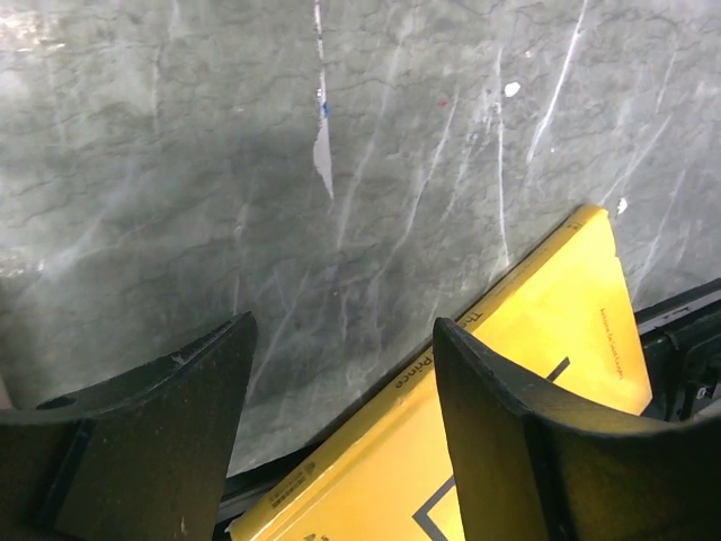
[request] How far from the camera would you say the spot at (258,391) is? (Unit: millimeters) Roughly is fine.
[reply] 163 mm
[request] For this image, is the spot at (515,373) less than 41 mm away from the camera? Answer yes or no.
[reply] no
[request] Compared with the spot at (352,223), is the spot at (687,281) closer to the camera? Answer yes or no.
[reply] no
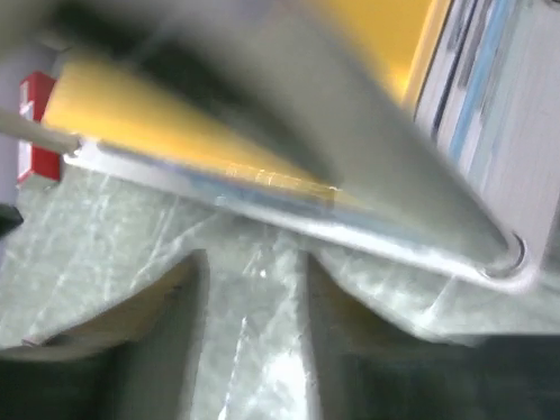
[request] How far from the camera would you say the spot at (358,124) is? (Unit: millimeters) Roughly is fine.
[reply] 81 mm
[request] For this image, is the spot at (274,337) less than 700 mm away from the camera? Answer yes or no.
[reply] yes
[request] Compared with the spot at (5,329), is the spot at (259,379) closer to the camera? Answer yes or no.
[reply] yes
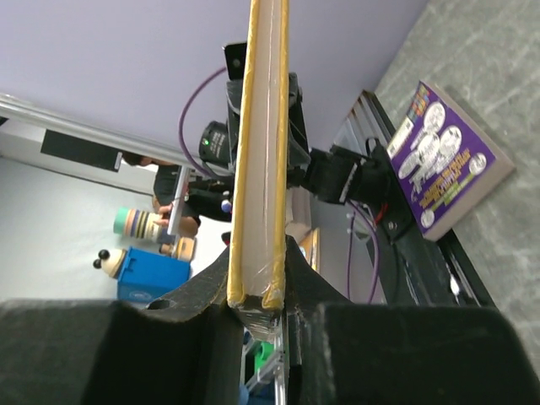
[request] How far from the camera would you say the spot at (121,375) is? (Unit: millimeters) Roughly is fine.
[reply] 35 mm
[request] For this image, is the spot at (484,240) less than 200 mm away from the camera? Answer yes or no.
[reply] no
[request] Compared with the spot at (67,188), is the spot at (416,124) closer to the camera? Answer yes or no.
[reply] yes
